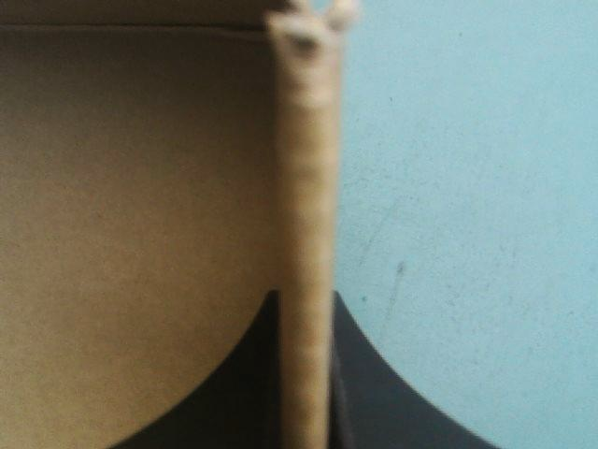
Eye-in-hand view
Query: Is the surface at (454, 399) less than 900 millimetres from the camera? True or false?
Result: true
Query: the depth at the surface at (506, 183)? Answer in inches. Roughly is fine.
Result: 15 inches
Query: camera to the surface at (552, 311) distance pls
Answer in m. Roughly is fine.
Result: 0.36 metres
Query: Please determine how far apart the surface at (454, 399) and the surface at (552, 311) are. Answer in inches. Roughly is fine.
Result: 4 inches
